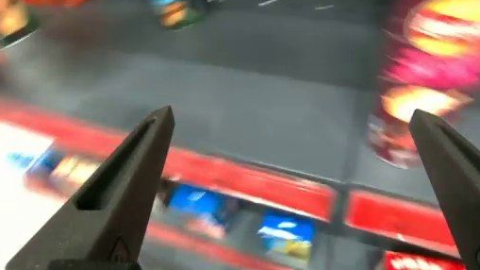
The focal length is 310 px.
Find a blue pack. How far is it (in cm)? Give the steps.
Position in the image: (287, 231)
Endpoints: (260, 227), (313, 240)
Apparent size = √((313 − 260)² + (240 − 227)²) = 55 px
Physical size ≈ 9.1 cm
Depth = focal length × physical size ÷ apparent size = 310 × 9.1 ÷ 55 = 51.3 cm
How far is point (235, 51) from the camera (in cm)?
47.2
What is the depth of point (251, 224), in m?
0.656
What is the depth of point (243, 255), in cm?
62.5
